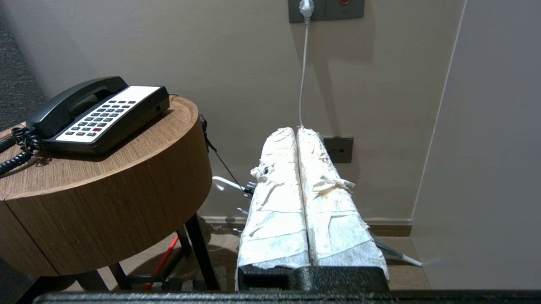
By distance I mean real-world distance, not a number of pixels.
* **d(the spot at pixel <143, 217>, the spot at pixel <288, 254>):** 42.0 cm
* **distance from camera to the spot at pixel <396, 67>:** 67.5 cm
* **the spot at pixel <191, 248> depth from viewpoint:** 101.0 cm
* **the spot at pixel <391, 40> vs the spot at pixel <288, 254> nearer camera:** the spot at pixel <288, 254>
